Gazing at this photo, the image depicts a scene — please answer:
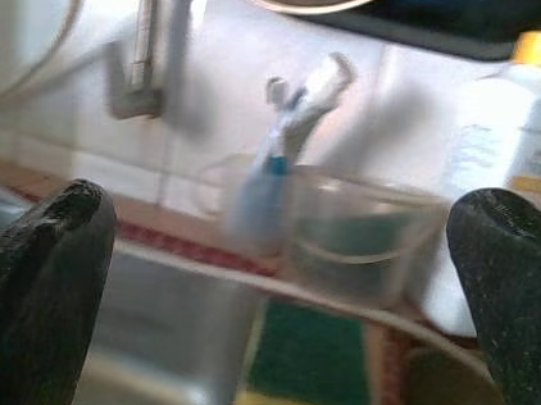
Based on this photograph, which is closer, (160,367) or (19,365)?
(19,365)

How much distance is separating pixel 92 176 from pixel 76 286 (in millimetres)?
503

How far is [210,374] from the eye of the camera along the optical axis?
18.06 inches

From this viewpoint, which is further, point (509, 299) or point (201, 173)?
point (201, 173)

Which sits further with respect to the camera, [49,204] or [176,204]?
[176,204]

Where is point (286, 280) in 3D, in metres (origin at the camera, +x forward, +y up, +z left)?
(0.412, -0.061, -0.011)

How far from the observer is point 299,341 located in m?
0.304

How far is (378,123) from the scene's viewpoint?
469mm

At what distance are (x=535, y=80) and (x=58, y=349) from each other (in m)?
0.367

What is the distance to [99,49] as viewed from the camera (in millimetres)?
513

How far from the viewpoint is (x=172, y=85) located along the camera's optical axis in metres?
0.504

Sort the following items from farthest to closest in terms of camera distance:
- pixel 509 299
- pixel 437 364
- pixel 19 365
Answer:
1. pixel 437 364
2. pixel 509 299
3. pixel 19 365

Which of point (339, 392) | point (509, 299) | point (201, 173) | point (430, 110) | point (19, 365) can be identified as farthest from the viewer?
point (201, 173)

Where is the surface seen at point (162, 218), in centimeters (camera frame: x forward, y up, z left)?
(50.8, -1.6, 10.9)

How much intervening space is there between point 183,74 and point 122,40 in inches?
2.93

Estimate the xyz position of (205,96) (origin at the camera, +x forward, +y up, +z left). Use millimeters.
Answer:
(500, 104, 65)

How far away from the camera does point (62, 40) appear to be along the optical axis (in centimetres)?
48.2

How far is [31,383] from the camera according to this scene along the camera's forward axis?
0.212 ft

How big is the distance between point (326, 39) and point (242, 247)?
20.1 centimetres

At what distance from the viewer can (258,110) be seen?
19.33 inches

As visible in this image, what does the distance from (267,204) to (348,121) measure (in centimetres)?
11.0

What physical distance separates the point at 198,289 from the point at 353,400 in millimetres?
208

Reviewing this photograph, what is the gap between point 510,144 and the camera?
357 mm
